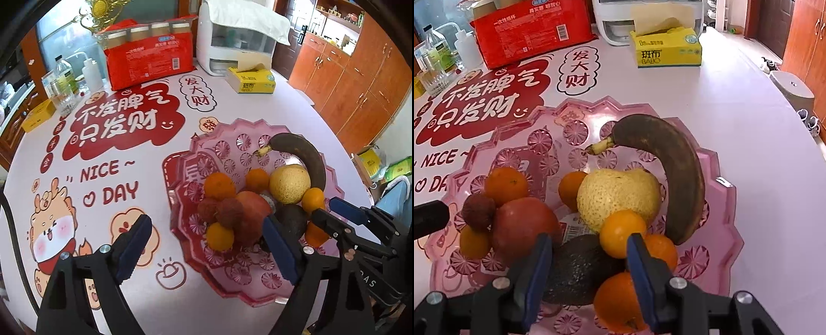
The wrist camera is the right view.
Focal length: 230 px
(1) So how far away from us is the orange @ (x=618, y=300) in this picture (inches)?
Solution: Approx. 5.0in.
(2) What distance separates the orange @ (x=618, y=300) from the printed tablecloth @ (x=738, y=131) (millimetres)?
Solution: Approx. 288mm.
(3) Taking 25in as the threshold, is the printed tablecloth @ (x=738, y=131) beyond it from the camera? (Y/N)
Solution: N.
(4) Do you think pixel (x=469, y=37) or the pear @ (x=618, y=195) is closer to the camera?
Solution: The pear @ (x=618, y=195).
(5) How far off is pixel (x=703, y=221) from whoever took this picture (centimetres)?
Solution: Approx. 17.8cm.
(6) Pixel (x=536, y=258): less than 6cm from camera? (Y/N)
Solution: N.
